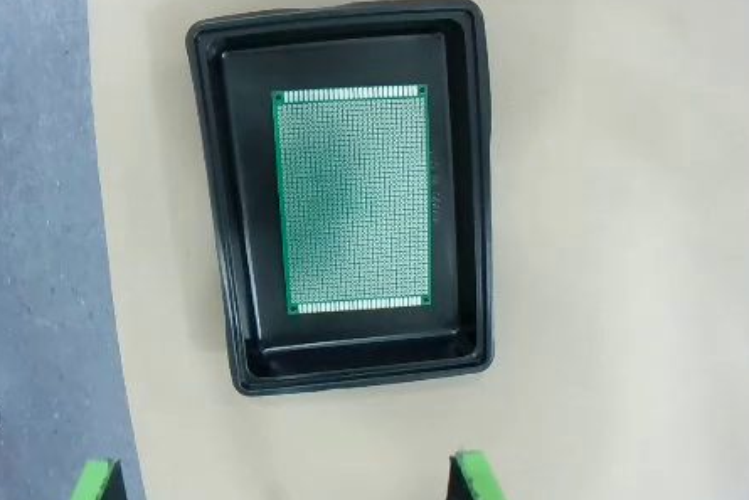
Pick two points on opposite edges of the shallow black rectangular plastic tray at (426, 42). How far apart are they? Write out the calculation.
True size ≈ 13.4 cm
Edge pixels: (213, 208), (489, 182)
Size in the image = √((489 - 213)² + (208 - 182)²) = 277 px
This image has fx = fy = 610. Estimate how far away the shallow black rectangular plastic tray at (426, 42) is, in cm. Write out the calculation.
Depth = focal length × true size / size in the image = 610 × 13.4 / 277 = 29.5 cm
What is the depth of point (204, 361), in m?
0.347
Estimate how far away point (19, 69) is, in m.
1.116
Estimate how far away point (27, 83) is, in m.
1.125
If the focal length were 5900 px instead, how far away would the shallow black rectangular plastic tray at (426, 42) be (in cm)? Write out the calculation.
Depth = focal length × true size / size in the image = 5900 × 13.4 / 277 = 285.4 cm
